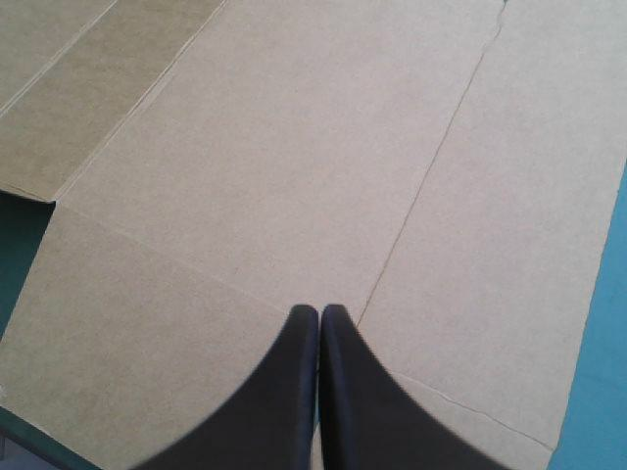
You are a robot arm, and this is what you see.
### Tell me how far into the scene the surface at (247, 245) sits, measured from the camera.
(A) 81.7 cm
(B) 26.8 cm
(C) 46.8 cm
B

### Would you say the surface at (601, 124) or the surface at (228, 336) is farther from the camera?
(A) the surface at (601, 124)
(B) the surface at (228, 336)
A

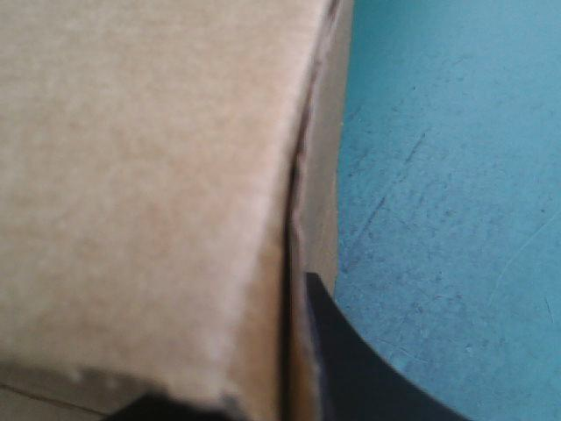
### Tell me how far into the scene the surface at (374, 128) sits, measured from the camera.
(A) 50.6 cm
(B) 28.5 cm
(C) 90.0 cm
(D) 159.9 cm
B

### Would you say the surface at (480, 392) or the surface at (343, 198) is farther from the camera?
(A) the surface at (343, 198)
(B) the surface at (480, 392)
A

